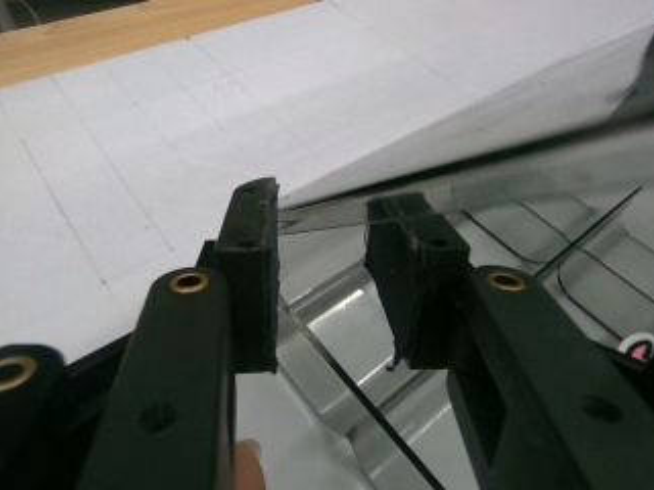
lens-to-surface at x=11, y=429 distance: 49 mm
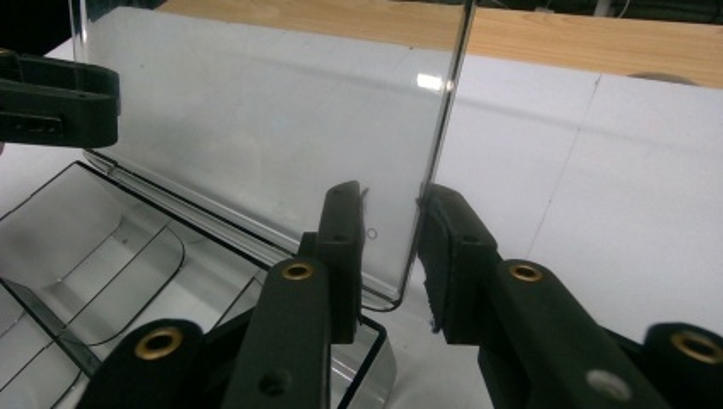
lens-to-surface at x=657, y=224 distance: 150 mm
